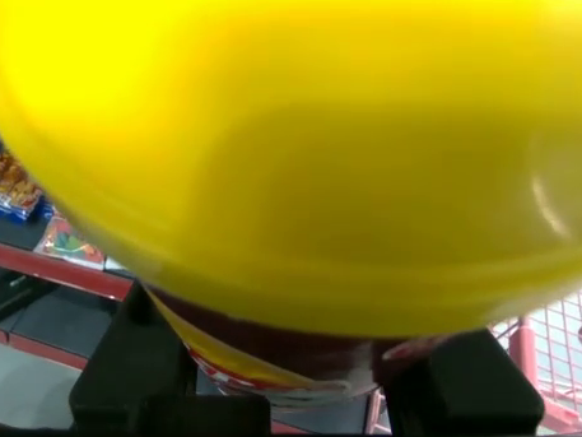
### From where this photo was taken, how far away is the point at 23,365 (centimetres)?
98.7

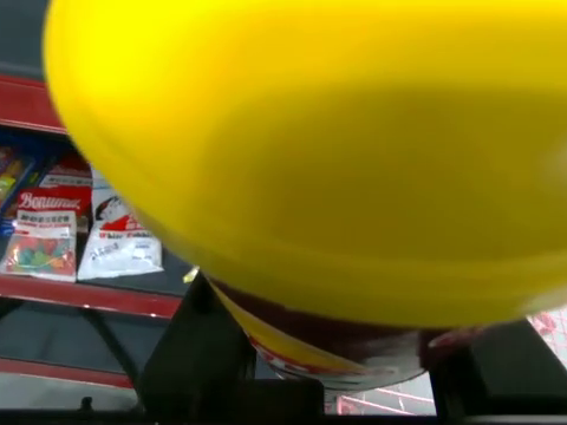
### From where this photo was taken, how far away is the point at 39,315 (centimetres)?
102.6

